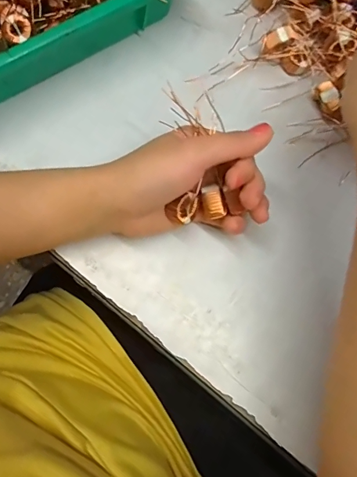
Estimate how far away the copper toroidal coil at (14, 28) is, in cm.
30.0
